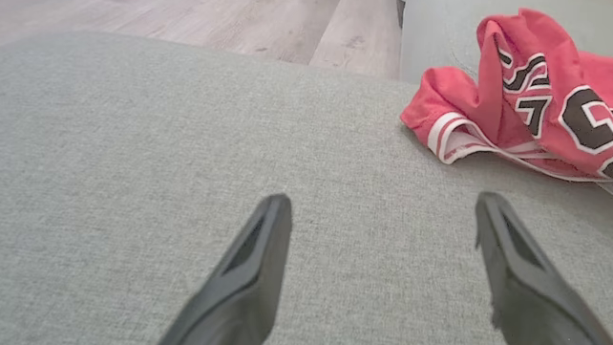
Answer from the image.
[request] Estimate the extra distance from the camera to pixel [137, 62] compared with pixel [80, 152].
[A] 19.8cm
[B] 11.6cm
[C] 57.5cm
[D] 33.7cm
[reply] B
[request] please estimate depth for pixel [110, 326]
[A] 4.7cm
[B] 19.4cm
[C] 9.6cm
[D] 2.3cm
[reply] B
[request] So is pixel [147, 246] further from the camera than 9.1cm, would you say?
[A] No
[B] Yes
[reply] B
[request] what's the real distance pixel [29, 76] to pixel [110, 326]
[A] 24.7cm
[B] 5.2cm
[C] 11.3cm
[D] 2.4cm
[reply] A
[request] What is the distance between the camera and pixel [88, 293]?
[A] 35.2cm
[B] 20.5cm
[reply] B
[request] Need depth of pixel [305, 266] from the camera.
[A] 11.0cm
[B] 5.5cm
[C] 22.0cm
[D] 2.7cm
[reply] C
